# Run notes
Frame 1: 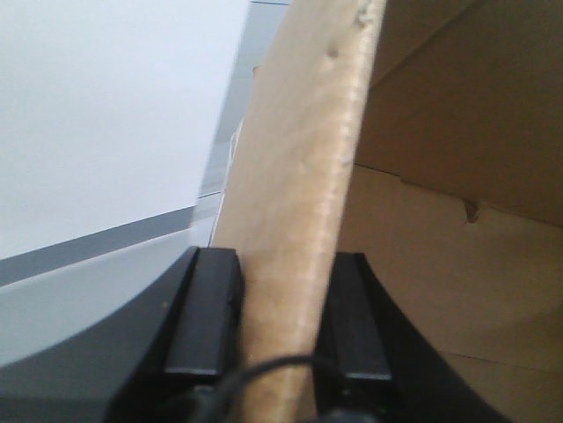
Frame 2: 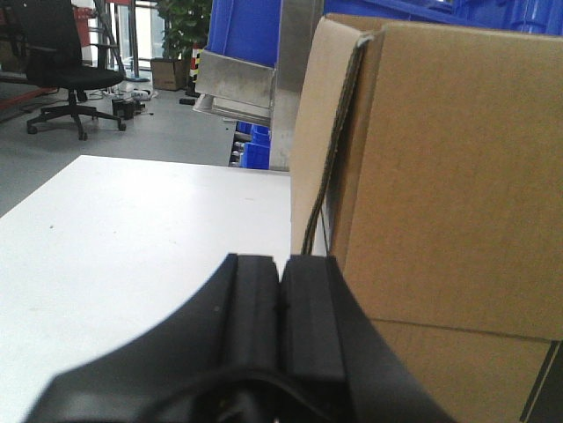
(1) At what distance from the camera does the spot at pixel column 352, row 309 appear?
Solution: About 9.0 centimeters.
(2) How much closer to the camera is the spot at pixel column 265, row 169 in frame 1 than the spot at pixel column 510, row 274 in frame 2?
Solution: 8.2 centimeters.
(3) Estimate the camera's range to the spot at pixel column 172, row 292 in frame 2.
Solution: About 43.4 centimeters.
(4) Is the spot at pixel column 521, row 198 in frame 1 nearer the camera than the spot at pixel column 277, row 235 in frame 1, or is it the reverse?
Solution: The spot at pixel column 277, row 235 in frame 1.
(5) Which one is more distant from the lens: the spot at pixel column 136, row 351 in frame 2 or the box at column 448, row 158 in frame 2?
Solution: The box at column 448, row 158 in frame 2.
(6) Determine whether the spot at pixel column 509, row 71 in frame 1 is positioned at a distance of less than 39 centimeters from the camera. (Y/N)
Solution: Y.
